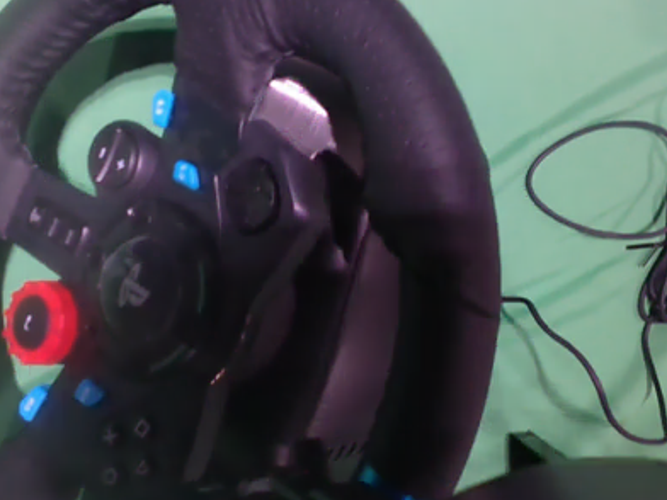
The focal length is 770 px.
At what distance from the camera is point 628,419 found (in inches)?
22.34

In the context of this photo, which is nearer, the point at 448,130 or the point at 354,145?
the point at 448,130

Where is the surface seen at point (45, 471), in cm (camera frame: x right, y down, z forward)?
(-11.5, 8.9, 30.0)

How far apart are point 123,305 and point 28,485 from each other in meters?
0.086

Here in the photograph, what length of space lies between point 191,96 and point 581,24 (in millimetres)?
324

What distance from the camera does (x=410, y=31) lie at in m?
0.234

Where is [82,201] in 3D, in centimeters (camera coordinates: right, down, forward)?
(-10.4, -2.0, 31.5)

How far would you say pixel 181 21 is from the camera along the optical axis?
0.917 ft

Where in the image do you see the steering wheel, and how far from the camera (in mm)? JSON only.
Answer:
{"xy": [157, 288], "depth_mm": 284}

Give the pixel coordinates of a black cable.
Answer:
(659, 255)

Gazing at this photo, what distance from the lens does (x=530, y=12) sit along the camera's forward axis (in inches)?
19.70

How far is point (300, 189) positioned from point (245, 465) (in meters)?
0.135

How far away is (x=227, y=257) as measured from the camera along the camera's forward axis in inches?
11.01

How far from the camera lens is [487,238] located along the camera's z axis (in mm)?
221

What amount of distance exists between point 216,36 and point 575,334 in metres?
0.370

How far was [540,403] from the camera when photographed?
546 mm

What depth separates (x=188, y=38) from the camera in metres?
0.278

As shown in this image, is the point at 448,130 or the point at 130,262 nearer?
the point at 448,130

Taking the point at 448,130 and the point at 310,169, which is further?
the point at 310,169
